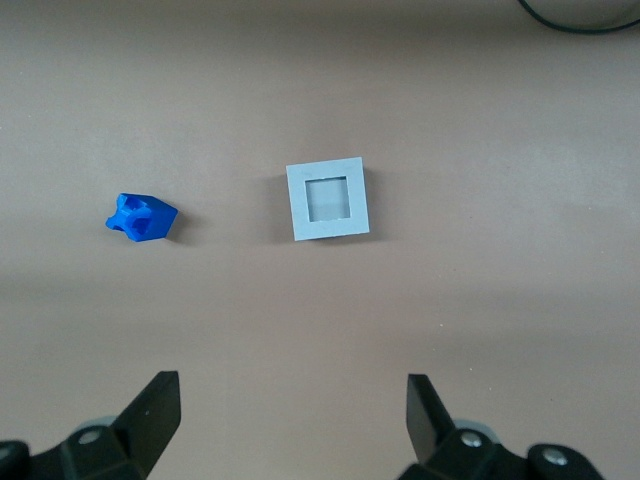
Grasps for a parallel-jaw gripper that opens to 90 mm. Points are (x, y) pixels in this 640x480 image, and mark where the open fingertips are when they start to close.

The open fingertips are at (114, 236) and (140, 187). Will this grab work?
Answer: Yes

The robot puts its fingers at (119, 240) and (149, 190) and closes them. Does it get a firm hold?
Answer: Yes

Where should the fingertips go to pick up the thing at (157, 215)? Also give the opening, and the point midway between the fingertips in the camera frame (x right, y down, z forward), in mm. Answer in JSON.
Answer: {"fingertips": [[123, 242], [149, 189]], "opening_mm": 75, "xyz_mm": [-233, -30, 475]}

